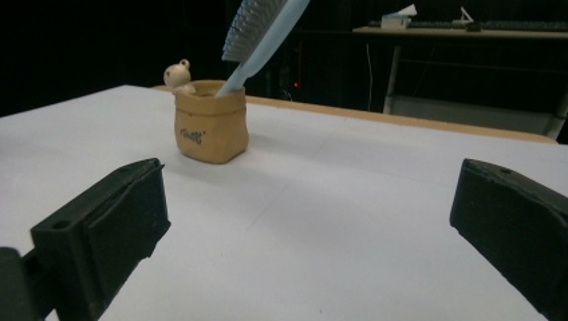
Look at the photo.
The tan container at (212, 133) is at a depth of 31 cm.
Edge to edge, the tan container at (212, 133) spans 8 cm.
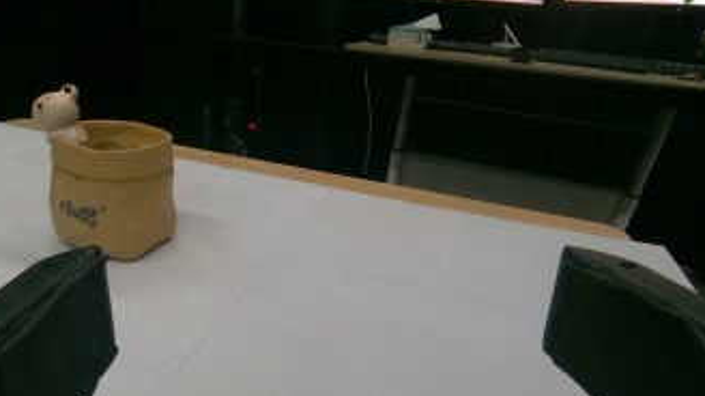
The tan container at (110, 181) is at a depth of 29 cm.
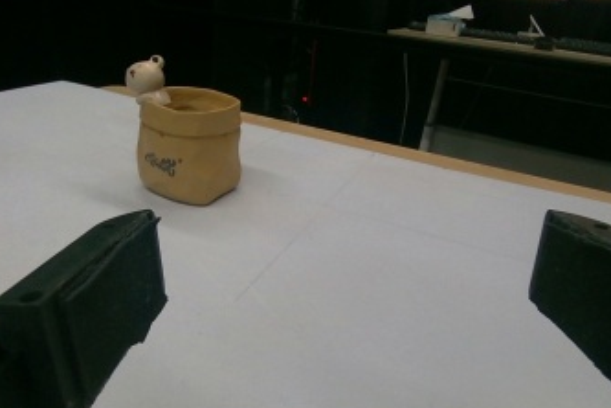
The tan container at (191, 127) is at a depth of 29 cm.
